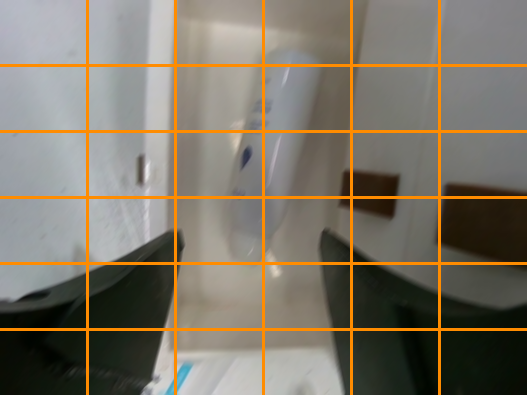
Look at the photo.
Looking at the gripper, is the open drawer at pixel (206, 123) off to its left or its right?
left
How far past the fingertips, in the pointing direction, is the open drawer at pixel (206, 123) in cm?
13
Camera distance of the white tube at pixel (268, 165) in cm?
22
